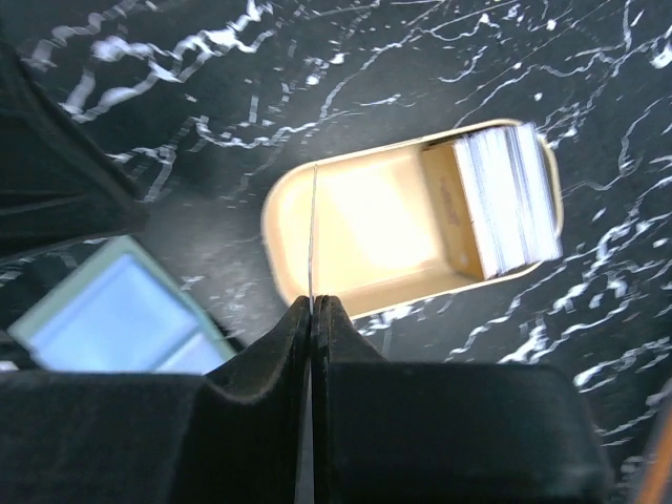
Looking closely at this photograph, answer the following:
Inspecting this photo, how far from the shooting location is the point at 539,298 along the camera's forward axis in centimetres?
32.3

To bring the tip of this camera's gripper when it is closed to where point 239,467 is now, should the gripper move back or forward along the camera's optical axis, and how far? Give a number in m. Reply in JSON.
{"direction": "back", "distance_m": 0.110}

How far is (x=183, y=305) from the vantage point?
0.294 meters

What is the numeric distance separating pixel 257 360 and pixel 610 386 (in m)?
0.367

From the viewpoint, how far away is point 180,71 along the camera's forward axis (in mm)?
270

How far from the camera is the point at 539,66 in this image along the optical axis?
0.958 feet

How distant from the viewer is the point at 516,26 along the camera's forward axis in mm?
286

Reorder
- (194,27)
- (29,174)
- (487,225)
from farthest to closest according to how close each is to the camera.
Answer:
(194,27)
(487,225)
(29,174)

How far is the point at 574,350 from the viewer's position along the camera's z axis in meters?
0.333

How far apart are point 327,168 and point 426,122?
0.078 metres

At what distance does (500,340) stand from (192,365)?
0.770ft

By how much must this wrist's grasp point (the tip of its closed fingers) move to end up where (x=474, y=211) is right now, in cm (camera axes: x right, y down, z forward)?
(8.9, -4.3, 9.4)

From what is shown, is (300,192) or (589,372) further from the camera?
(589,372)

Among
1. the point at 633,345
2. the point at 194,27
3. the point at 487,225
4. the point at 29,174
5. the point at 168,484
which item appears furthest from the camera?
the point at 633,345

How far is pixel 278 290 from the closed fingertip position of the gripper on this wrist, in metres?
0.156

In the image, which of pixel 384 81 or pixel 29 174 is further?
pixel 384 81

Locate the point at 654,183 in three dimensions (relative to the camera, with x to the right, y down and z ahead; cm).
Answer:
(24.6, -5.6, 31.6)

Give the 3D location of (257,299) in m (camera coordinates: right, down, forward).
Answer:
(-0.057, 0.032, 0.301)

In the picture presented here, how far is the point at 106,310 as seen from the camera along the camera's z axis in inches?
11.10

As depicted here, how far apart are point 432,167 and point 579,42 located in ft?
0.476

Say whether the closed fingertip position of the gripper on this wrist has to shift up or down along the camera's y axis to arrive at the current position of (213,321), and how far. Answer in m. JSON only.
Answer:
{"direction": "down", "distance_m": 0.031}

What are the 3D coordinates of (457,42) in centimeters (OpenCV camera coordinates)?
(8.3, -14.8, 28.4)

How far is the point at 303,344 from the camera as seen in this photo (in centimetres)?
9.7

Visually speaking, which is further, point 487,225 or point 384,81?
point 384,81

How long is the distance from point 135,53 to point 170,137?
56 mm

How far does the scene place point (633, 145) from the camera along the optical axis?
0.309 meters
